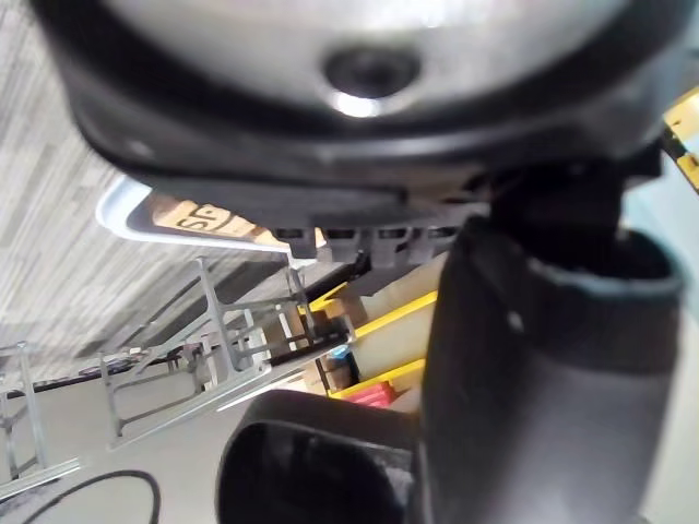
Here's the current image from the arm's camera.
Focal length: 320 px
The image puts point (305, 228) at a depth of 10cm.
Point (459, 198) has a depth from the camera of 7cm.
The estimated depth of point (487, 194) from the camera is 6cm.
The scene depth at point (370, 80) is 5cm.
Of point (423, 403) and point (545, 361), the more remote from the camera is point (423, 403).
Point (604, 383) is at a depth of 5cm.
